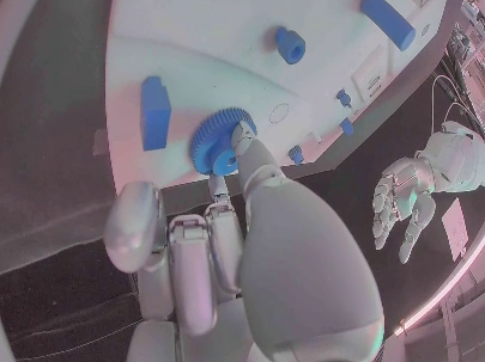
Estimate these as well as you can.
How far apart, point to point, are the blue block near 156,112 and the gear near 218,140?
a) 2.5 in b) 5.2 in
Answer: a) 2.5 in
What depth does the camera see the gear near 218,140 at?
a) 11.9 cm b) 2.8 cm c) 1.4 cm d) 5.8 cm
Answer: a) 11.9 cm
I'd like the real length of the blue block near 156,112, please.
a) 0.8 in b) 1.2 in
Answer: b) 1.2 in
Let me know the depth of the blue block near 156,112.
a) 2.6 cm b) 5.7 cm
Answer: b) 5.7 cm
